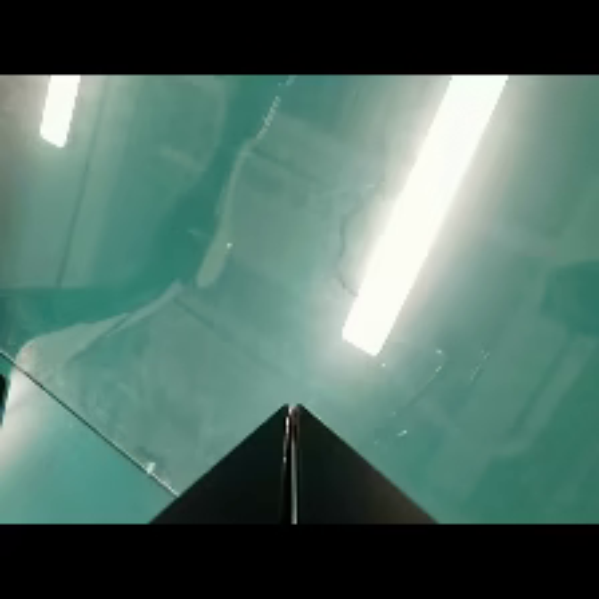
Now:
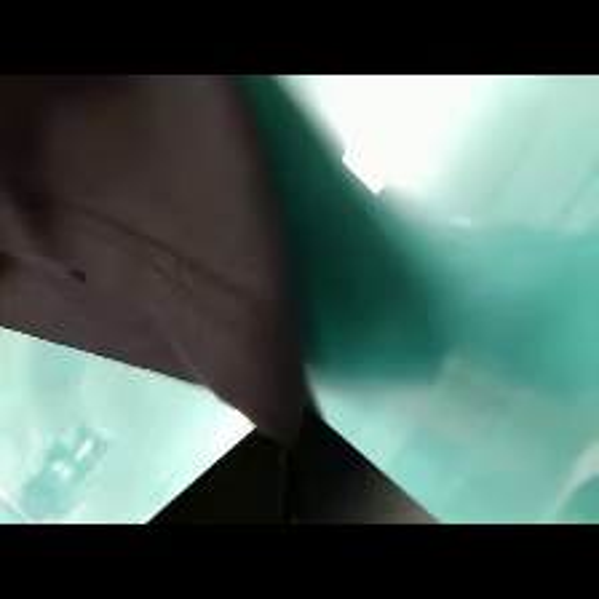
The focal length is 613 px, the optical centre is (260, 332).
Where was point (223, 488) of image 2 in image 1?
on the gripper
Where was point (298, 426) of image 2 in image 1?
on the gripper
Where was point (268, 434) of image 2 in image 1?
on the gripper
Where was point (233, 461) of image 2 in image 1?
on the gripper
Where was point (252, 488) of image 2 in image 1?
on the gripper
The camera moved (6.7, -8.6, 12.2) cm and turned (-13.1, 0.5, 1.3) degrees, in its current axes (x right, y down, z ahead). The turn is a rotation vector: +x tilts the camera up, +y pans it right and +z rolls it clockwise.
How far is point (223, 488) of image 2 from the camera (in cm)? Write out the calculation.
Match in image 1: it moves with the camera, so can't triangulate
Depth ≈ 11.5 cm
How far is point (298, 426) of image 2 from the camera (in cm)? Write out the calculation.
Match in image 1: it moves with the camera, so can't triangulate
Depth ≈ 14.9 cm
